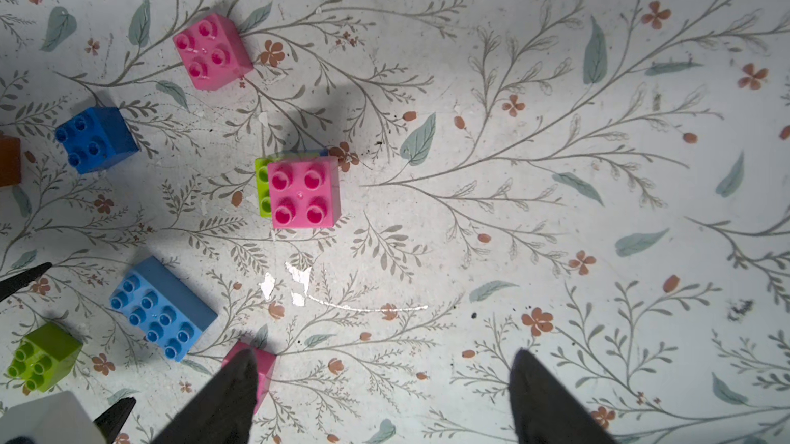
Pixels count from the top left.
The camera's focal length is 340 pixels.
I need the lime green brick at <47, 354> at the pink brick at <271, 358>. Do I move it left or right in the picture?
Right
Would a person carrying the lime green brick at <47, 354> over to the pink square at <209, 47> have to move it toward the right or the left side of the photo?
Right
Can you tell me if the pink square is narrow enough for a gripper that opens to 22 millimetres?
Nope
For the lime green brick at <47, 354> to reach the pink square, which vertical direction in the image does it need to move?
Up
To put the pink square at the pink brick at <271, 358>, which way in the frame must it move? Answer with up or down.
Down
